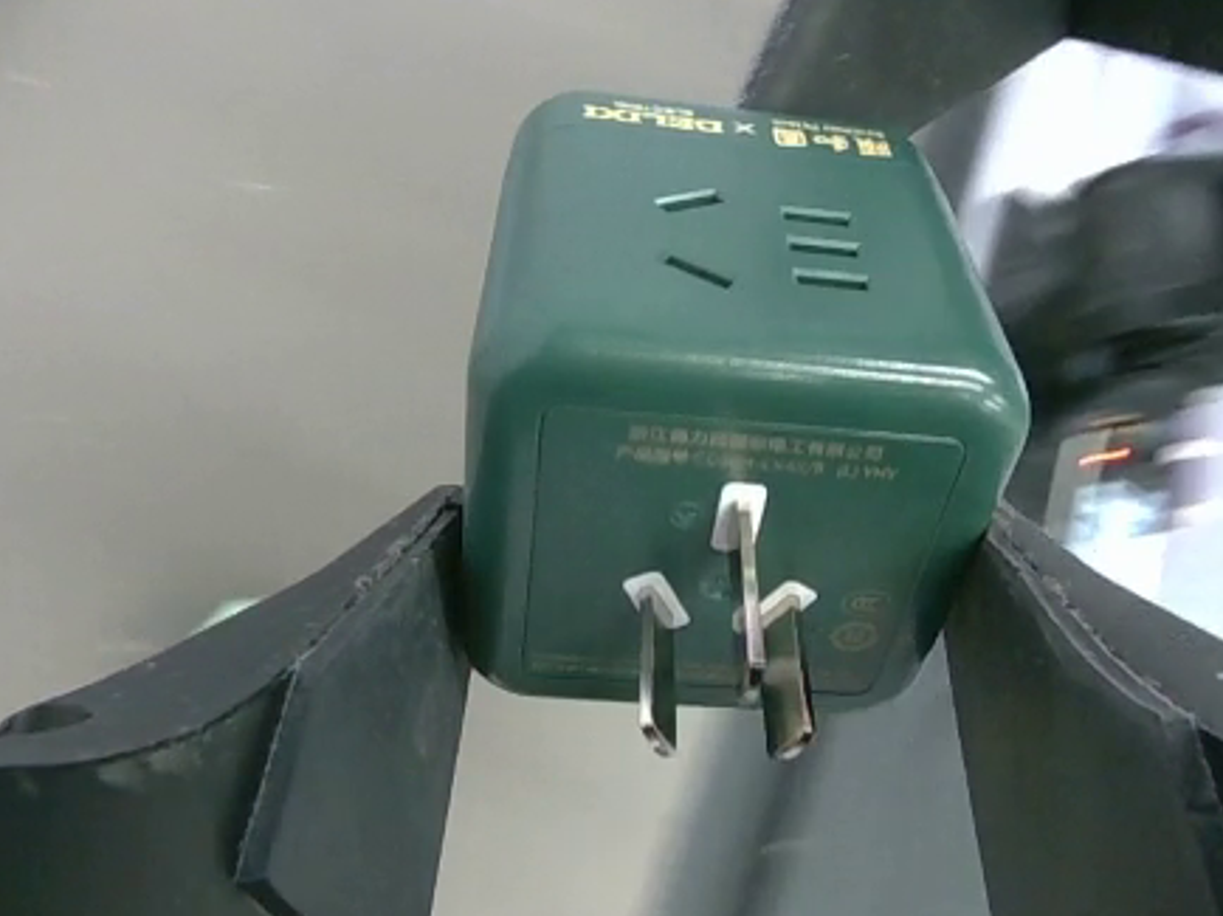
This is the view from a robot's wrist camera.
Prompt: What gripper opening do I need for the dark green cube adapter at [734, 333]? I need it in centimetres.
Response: Best guess: 5.4 centimetres.

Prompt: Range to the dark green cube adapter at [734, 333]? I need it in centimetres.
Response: That's 10.5 centimetres.

